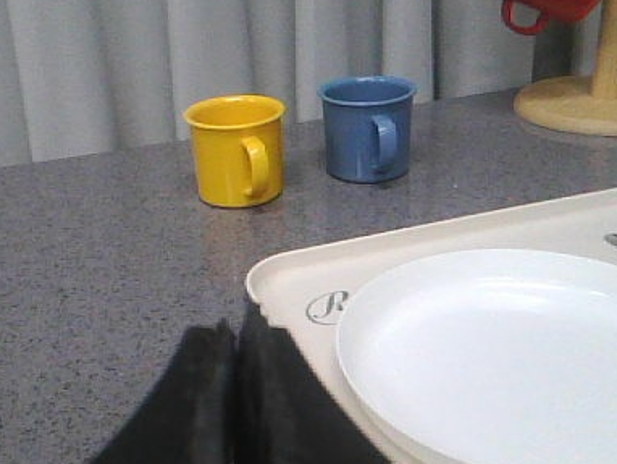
What distance is pixel (10,253) from the camera at in cm? Roughly is fine. Reply in plain English.

Measured from the camera, pixel (10,253) is 55 centimetres away.

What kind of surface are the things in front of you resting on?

They are on a dark grey, speckled countertop or tabletop.

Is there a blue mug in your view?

Yes, there is a blue mug toward the back of the surface.

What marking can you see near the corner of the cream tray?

A cursive letter R in an oval

